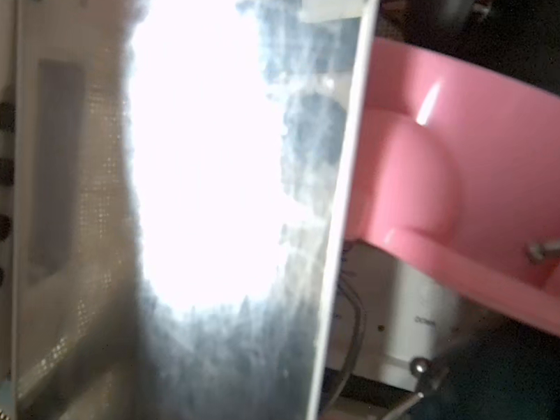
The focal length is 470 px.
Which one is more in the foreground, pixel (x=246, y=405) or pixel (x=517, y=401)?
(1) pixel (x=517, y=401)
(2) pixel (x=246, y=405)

2

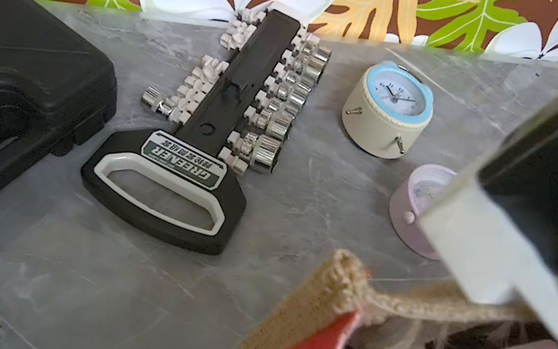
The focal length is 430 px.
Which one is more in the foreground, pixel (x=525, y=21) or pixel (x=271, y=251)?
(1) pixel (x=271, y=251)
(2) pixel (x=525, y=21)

1

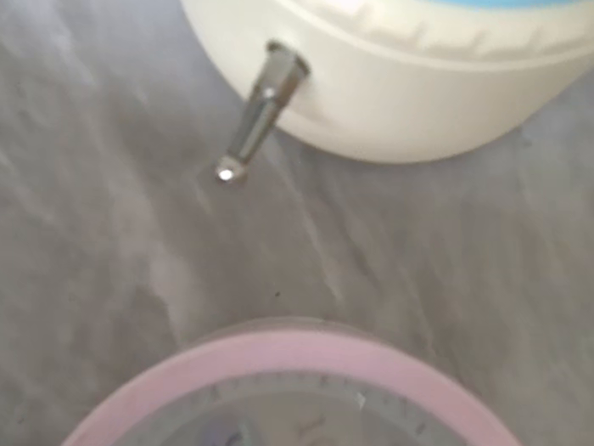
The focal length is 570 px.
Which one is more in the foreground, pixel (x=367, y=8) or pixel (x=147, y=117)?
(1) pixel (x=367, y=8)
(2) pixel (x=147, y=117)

1

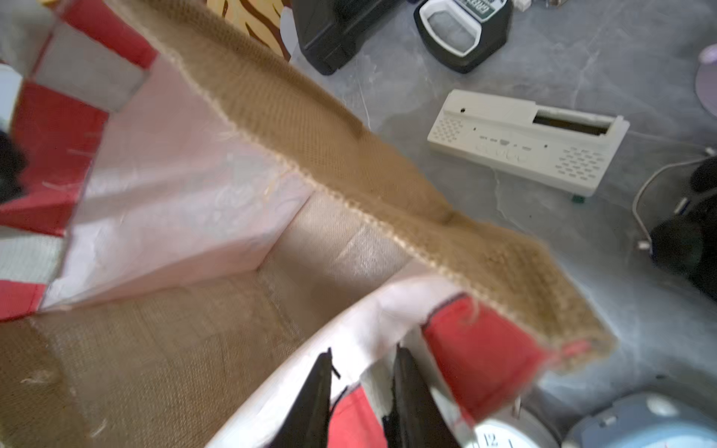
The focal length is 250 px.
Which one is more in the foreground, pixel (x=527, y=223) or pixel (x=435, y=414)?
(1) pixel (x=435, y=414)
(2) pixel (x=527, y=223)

1

